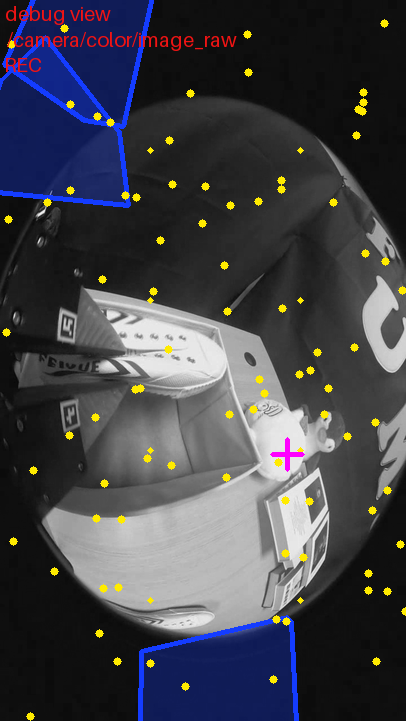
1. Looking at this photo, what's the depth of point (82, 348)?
8.0 centimetres
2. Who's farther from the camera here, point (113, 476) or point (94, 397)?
Point (113, 476)
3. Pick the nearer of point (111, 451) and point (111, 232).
Point (111, 451)
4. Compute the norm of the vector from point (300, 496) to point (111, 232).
117.3 centimetres
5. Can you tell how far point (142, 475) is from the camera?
25.2 centimetres
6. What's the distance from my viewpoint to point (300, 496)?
27.9 centimetres
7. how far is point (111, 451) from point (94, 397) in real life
22.2 centimetres
